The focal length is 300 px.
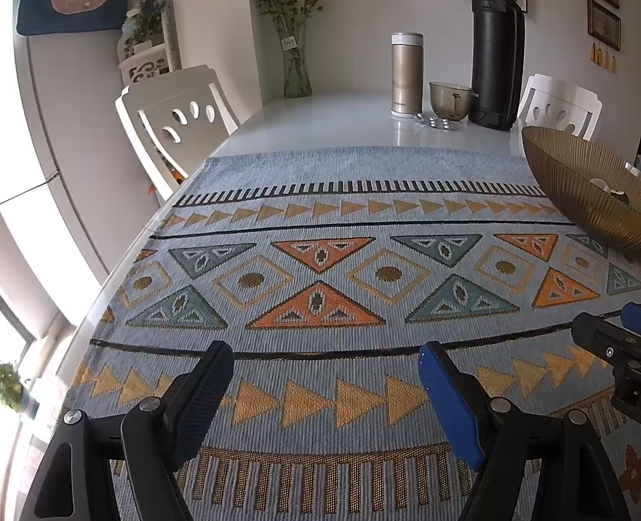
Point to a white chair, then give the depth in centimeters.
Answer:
[178,119], 57.1 centimeters

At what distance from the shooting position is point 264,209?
285 mm

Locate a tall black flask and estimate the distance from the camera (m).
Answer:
(497, 52), 0.409 m

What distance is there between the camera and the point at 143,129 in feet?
1.524

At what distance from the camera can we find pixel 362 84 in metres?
0.851

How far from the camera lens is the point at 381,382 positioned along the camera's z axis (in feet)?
0.470

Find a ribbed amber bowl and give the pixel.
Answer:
[579,195]

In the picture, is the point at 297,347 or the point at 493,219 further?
the point at 493,219

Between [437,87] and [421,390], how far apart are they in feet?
2.028

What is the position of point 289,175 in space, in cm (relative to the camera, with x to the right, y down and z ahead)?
(-3.8, -10.2, 34.5)

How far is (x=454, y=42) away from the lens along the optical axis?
72.1 centimetres

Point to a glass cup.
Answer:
(449,99)

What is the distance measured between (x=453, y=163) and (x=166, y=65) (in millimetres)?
983

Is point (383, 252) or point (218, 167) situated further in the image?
point (218, 167)

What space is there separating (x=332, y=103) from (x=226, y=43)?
0.368 meters

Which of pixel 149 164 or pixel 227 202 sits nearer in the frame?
pixel 227 202

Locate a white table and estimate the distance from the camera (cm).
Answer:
[326, 114], 59.8 cm

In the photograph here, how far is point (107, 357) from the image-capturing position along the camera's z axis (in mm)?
157

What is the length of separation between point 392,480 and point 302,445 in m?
0.046

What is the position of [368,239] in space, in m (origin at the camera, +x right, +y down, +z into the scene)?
(0.039, -0.017, 0.237)

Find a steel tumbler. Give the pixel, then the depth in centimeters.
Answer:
[407,75], 51.0 centimeters

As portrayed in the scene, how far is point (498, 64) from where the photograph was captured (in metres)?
0.425

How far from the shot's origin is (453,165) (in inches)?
13.85
